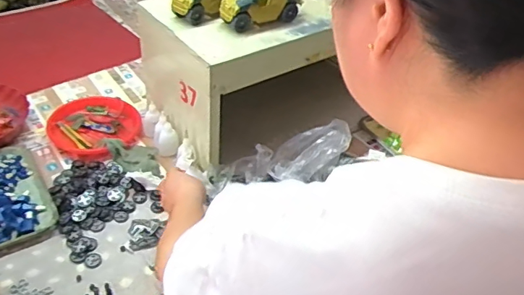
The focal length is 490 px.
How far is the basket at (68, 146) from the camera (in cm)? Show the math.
Opposite edges: (45, 128), (142, 128)
Real span ≈ 23.2 cm
Span in pixels = 142 - 45 = 97 px
Depth = focal length * real span / span in pixels = 490 * 23.2 / 97 = 117.2 cm
